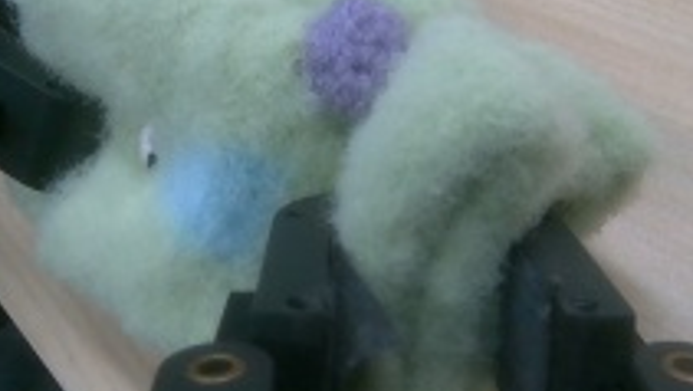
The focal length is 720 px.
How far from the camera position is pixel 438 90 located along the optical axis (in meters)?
0.080

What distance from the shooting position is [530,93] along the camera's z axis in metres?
0.081

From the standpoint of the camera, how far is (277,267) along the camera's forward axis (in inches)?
3.10

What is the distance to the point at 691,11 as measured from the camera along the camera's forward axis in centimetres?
15.1

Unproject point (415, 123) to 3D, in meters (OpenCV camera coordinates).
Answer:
(0.008, -0.008, 0.080)

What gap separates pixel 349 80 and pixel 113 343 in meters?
0.107

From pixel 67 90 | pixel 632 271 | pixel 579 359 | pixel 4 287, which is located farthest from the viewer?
pixel 4 287

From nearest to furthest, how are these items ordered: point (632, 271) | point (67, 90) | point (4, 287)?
point (67, 90)
point (632, 271)
point (4, 287)

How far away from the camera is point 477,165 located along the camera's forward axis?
3.16 inches

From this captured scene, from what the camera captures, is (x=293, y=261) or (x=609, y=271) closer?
(x=293, y=261)

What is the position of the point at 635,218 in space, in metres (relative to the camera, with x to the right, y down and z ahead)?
(0.054, 0.004, 0.133)

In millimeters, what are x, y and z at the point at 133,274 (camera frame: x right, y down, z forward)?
(-29, 11, 96)

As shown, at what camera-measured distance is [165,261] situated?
0.309ft

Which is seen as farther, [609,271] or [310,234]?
[609,271]

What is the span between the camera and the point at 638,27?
0.505ft

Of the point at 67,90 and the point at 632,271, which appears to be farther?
the point at 632,271

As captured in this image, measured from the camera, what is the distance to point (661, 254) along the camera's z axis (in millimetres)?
128

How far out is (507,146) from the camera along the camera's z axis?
0.262 feet

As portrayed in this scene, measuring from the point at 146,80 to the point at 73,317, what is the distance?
98 millimetres

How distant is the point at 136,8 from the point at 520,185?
5.3 centimetres

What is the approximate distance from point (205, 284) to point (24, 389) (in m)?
0.265

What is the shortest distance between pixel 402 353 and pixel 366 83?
33 millimetres
